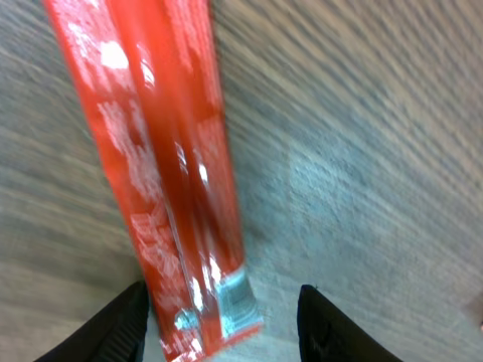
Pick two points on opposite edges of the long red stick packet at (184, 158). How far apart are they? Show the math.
Actual size ≈ 3.0 cm
Endpoints: (109, 184), (227, 144)
Size in pixels = √((227 - 109)² + (184 - 144)²) = 125 px
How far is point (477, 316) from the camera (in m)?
0.161
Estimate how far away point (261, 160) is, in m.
0.090
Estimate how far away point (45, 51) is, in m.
0.065
